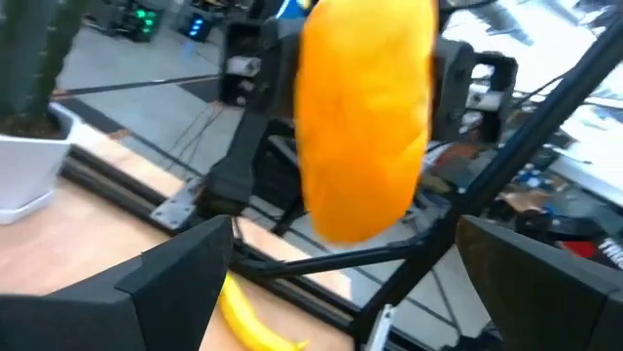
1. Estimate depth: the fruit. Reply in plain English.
I'd estimate 4 inches.
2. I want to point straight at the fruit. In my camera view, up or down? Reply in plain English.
That's a move up.
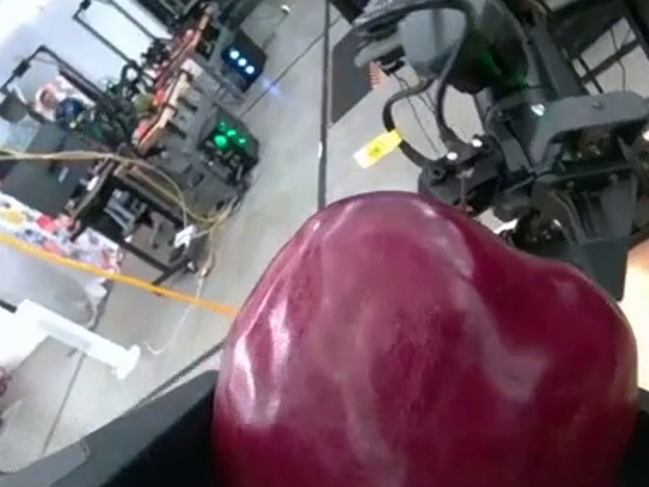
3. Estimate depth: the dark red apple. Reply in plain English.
I'd estimate 3 inches.
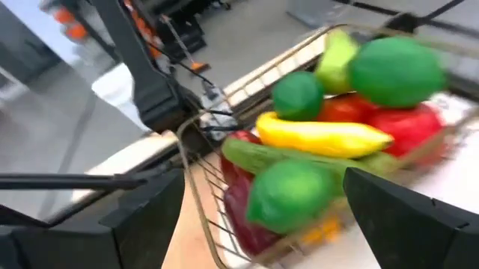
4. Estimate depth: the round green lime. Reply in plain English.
I'd estimate 7 inches.
